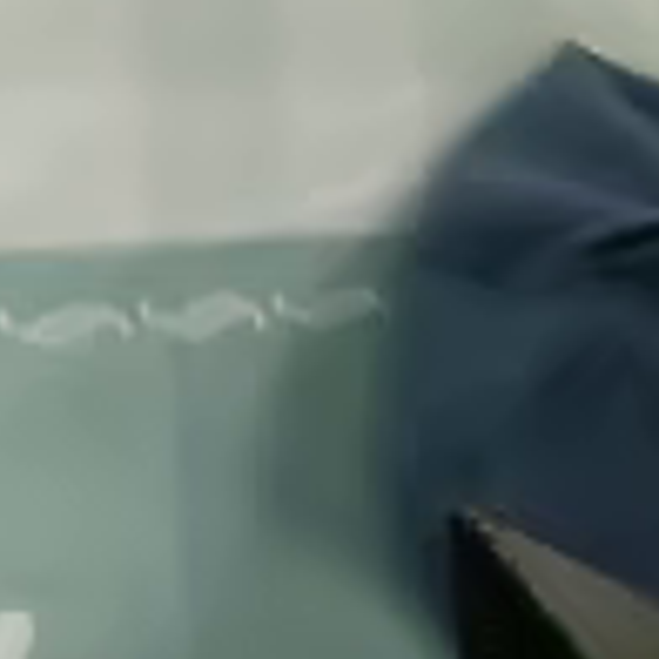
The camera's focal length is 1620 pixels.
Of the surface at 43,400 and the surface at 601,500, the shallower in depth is the surface at 43,400.
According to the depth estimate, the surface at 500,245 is 423 millimeters from the camera.
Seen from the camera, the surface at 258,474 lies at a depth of 391 millimeters.
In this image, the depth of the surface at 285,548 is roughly 393 millimeters.
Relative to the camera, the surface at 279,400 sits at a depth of 394 millimeters.
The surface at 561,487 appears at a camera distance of 427 millimeters.
